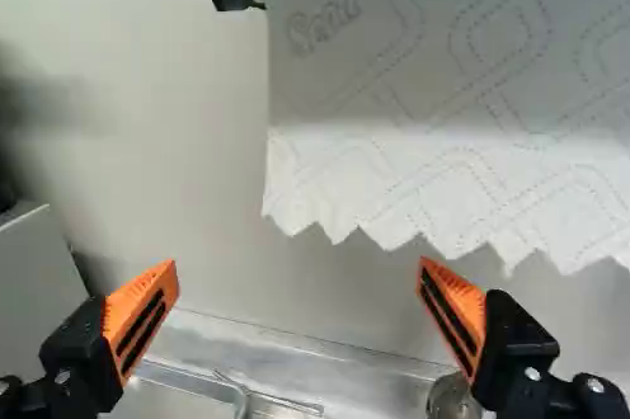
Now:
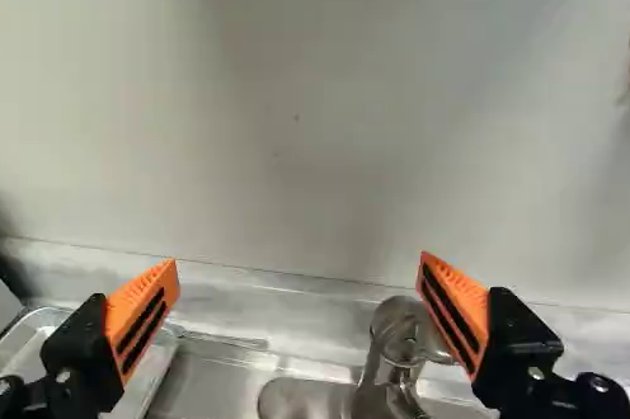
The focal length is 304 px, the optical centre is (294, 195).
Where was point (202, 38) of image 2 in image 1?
hidden
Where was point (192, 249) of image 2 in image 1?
[264, 317]
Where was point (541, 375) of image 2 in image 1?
on the gripper
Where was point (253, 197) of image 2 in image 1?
[323, 280]
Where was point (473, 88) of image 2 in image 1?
hidden
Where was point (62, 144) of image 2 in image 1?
[179, 230]
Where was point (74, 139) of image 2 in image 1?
[189, 227]
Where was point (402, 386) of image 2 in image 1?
out of view
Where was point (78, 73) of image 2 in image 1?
[205, 185]
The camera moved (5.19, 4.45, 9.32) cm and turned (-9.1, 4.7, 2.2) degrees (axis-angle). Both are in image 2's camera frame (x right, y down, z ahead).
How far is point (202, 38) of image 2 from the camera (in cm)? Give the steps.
Same point in image 1: hidden, so can't triangulate
Estimated depth ≈ 23.9 cm
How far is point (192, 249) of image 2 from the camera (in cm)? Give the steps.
Same point in image 1: (264, 317)
Lens distortion: small
Without the rotation = (264, 317) rotated by (9.1, -4.7, -2.2) degrees = (244, 266)
Disparity in x = 244 - 192 = 52 px
Pixels from centre = 244 - 294 = -50 px
Depth = (focal length · move right - pixels from centre · move ahead) / disparity = (304 · 5.19 - (-50) · 9.32) / 52 = (1577.76 - (-466)) / 52 = 2043.76 / 52 = 39.3 cm
